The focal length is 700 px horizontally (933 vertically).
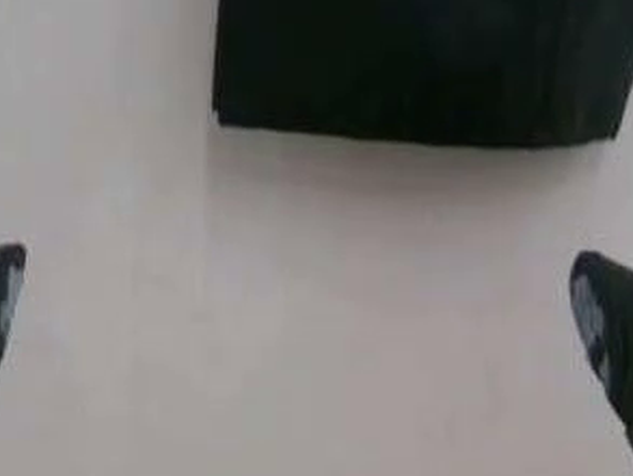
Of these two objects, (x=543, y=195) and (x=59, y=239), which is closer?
(x=59, y=239)

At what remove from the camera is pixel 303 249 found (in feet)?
1.752

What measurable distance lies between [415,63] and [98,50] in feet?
0.679

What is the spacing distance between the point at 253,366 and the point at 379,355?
0.346 feet

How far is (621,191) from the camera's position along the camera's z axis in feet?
1.918

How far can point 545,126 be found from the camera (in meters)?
0.513

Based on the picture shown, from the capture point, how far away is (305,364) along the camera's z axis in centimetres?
56.9

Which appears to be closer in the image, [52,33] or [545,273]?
[52,33]

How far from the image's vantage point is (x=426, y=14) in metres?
0.457

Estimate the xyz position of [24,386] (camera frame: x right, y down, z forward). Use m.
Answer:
(-0.222, 0.085, 0.509)

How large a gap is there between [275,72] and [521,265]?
0.257m

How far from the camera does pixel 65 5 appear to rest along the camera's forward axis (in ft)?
1.414

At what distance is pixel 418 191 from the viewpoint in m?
0.543

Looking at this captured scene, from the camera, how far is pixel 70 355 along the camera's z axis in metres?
0.511

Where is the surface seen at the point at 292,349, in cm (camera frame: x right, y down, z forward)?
(-1.9, 6.8, 56.1)

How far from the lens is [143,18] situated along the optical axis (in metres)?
0.447

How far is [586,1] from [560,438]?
1.024ft

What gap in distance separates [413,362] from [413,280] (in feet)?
0.196

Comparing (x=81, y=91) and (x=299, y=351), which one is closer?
(x=81, y=91)

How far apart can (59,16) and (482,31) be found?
27.4cm

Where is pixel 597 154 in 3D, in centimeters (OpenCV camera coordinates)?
(21.6, -4.8, 56.9)
